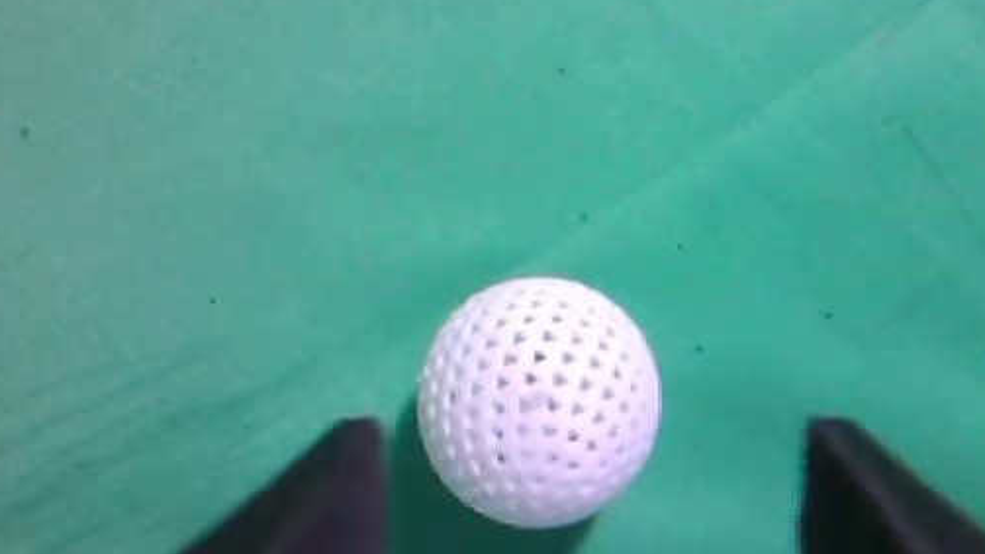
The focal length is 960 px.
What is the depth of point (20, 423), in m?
0.171
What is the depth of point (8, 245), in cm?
17.2
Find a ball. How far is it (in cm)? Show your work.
Pixel: (537, 384)
Edge pixels: (539, 278), (539, 527)
Size in pixels = 527 - 278 = 249 px
Physical size ≈ 3.8 cm
Distance = focal length · physical size / size in pixels = 960 · 3.8 / 249 = 14.7 cm
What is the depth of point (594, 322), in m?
0.149
